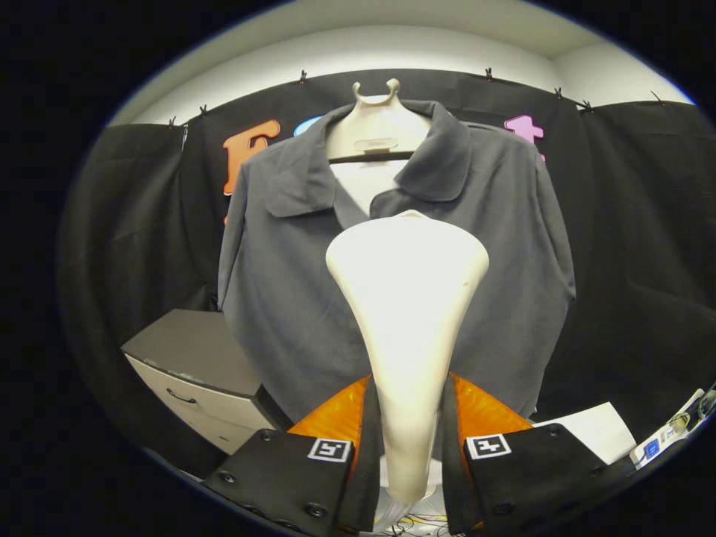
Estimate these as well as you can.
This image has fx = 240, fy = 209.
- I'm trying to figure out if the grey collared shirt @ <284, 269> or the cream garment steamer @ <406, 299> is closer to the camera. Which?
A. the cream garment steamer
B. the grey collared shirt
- A
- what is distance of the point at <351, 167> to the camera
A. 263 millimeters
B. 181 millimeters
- A
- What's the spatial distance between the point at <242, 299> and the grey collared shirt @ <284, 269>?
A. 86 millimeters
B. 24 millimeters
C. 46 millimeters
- A
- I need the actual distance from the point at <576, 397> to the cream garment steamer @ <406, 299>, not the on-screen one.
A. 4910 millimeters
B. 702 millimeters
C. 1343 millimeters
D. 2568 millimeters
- C
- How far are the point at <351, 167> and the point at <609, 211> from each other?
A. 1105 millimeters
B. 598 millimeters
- A
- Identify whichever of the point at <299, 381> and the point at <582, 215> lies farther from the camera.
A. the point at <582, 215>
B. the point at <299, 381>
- A
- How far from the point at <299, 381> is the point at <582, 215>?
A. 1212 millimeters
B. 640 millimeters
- A
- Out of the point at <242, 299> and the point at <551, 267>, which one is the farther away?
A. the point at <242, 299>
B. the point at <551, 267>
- A
